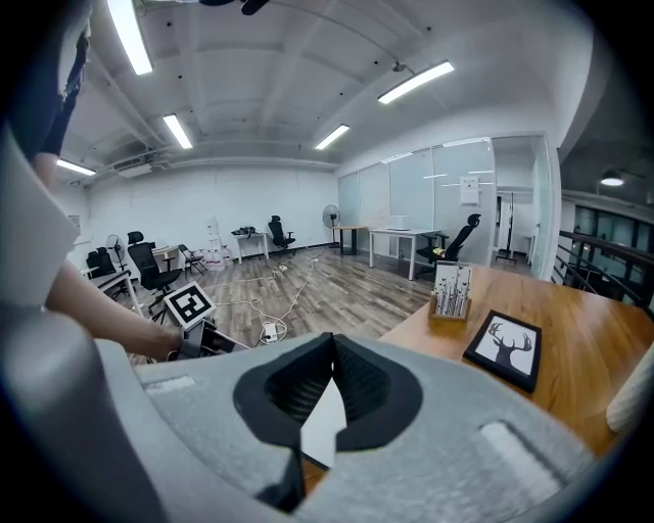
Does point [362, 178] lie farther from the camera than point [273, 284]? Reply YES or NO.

YES

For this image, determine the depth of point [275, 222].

4.42 metres

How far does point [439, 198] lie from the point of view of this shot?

2.54 metres

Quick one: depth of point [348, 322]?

1.49 metres

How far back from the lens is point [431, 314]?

0.34 metres

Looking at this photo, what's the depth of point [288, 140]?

3.87 metres

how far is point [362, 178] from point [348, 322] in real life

4.11 metres

